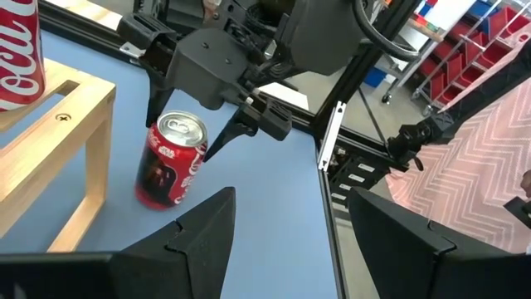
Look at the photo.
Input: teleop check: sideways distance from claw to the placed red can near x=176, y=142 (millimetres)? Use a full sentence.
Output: The left/right displacement of the placed red can near x=176, y=142 relative to the tool tip is 105 millimetres to the left.
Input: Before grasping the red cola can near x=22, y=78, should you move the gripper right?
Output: nope
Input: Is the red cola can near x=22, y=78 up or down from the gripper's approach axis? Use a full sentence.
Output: In the gripper frame, pointing straight at the red cola can near x=22, y=78 requires the gripper to move up.
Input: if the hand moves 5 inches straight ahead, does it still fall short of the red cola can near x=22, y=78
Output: nope
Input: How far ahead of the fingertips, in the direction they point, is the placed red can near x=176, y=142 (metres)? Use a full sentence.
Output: Projected onto the approach axis, the distance from the fingertips to the placed red can near x=176, y=142 comes to 0.167 metres.
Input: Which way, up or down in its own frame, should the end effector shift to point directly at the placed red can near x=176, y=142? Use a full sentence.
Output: In the tool frame, pointing straight at the placed red can near x=176, y=142 requires the gripper to move down.
